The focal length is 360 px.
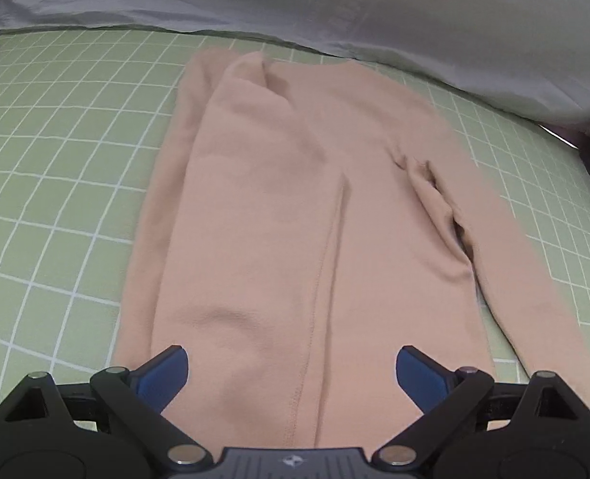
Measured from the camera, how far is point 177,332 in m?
0.191

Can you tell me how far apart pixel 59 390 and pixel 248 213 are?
0.585ft

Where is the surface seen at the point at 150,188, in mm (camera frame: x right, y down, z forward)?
(-106, -39, 247)

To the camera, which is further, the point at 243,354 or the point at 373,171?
the point at 373,171

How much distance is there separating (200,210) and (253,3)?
0.344m

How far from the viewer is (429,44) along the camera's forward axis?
1.354 ft

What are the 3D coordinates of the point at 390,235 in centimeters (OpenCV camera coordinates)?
(7.7, -0.3, 28.2)

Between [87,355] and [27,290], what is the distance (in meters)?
0.070

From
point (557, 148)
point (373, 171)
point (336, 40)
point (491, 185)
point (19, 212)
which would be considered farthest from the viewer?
point (557, 148)

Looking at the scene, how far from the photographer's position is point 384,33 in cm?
41.4

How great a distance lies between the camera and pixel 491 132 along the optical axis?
427 mm

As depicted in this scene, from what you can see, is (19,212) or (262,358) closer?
(262,358)

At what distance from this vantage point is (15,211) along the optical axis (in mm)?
227

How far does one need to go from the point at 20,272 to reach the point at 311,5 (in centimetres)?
44.1

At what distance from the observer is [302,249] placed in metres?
0.251

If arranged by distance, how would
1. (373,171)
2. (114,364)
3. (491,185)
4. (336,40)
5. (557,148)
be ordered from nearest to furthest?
(114,364) < (373,171) < (491,185) < (336,40) < (557,148)

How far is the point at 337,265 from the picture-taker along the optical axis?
0.255 metres

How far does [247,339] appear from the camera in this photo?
200mm

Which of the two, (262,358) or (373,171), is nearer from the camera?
(262,358)

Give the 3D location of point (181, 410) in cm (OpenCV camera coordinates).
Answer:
(-6.1, 9.0, 16.7)

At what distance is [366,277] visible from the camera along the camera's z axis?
0.835 feet

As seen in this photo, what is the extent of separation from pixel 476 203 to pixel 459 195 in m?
0.022

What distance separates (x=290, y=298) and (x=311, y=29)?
383 mm
